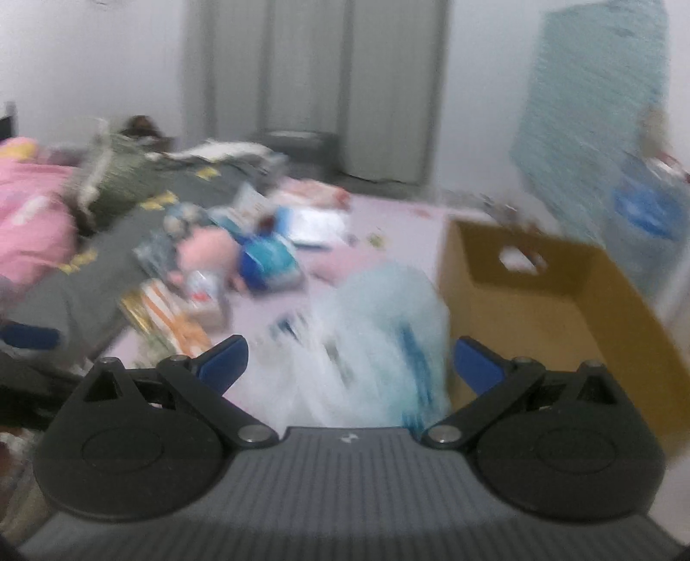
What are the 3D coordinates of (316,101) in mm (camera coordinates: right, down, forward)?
(-286, -1326, 2362)

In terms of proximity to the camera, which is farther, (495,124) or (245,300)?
(495,124)

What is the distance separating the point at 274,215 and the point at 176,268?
0.727ft

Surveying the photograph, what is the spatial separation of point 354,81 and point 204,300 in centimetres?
235.4

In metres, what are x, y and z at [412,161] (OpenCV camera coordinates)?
(0.467, -0.808, 2.384)

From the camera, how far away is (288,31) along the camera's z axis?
2099 millimetres

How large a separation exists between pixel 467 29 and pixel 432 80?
0.51 metres

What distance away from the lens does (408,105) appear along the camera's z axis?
2181 mm

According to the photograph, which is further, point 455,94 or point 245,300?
point 455,94

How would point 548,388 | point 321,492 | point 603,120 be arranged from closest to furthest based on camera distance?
point 321,492, point 548,388, point 603,120

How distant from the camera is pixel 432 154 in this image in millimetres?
2248

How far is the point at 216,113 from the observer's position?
260.4 centimetres

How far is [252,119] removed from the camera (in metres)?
2.56

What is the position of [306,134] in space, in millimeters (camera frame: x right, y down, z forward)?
(-308, -904, 2080)

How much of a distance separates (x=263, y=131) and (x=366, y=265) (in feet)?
7.42

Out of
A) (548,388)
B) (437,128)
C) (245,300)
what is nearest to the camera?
(548,388)

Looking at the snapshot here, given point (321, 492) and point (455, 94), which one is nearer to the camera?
point (321, 492)

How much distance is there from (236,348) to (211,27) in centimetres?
326.8

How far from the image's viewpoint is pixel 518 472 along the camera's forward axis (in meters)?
0.04

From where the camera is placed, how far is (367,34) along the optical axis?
1985 mm

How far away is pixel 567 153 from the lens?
4.131 ft

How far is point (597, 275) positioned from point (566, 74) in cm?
149.2

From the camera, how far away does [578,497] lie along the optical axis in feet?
0.10
